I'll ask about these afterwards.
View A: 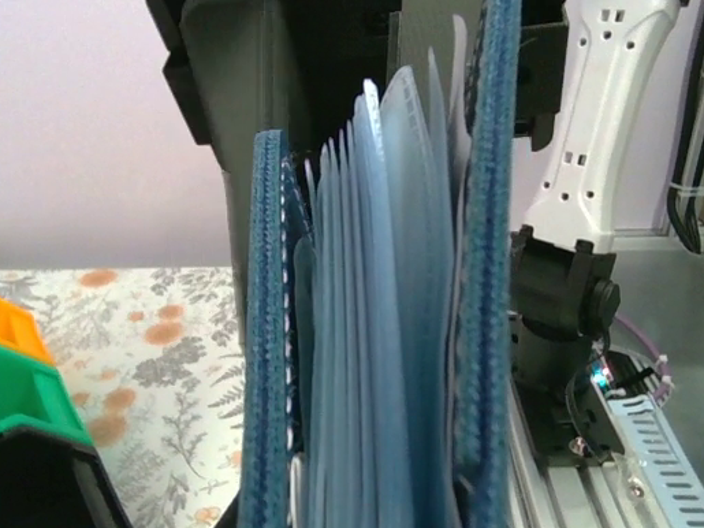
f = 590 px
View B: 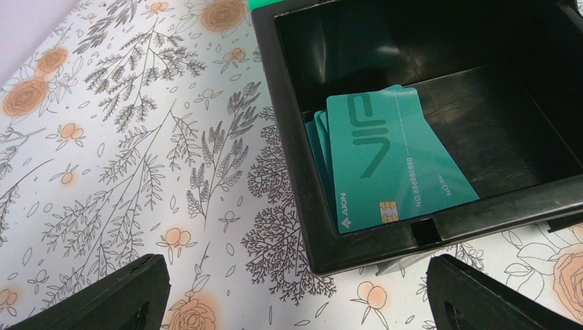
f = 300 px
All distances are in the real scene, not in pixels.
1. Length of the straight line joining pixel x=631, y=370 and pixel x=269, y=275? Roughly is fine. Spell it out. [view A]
Fifty-six centimetres.
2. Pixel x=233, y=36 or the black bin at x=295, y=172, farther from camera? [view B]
Pixel x=233, y=36.
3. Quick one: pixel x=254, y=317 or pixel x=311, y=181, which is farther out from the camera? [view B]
Pixel x=254, y=317.
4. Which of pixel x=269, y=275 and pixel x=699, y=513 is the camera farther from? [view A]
Pixel x=699, y=513.
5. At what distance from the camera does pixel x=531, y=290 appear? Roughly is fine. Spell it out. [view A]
Forty-six centimetres.
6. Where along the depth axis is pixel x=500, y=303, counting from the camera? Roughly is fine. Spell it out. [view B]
Six centimetres.
